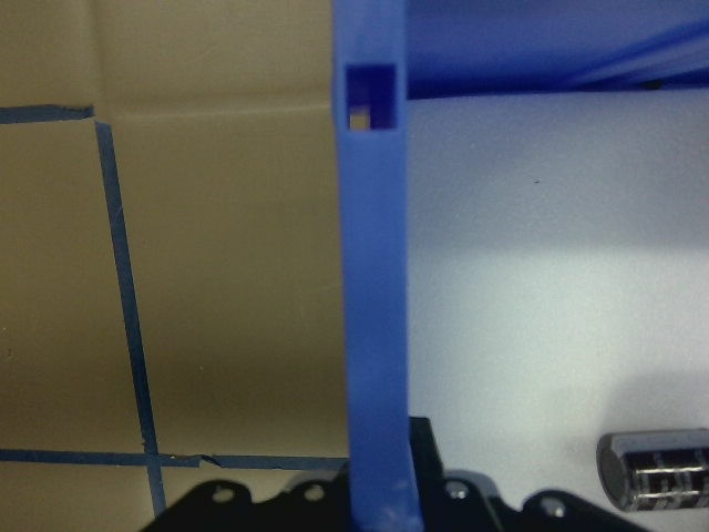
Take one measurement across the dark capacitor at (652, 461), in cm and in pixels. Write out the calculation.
Physical size ≈ 4.4 cm
Opposite edges: (651, 430), (654, 510)
Size in pixels = √((654 − 651)² + (510 − 430)²) = 80 px
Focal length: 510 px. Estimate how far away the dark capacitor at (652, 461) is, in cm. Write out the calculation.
Depth = focal length × physical size / size in pixels = 510 × 4.4 / 80 = 28.1 cm
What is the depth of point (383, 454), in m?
0.10
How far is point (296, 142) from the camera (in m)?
0.31
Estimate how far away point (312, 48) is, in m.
0.29
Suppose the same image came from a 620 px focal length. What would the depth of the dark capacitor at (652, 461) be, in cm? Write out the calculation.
Depth = focal length × physical size / size in pixels = 620 × 4.4 / 80 = 34.1 cm
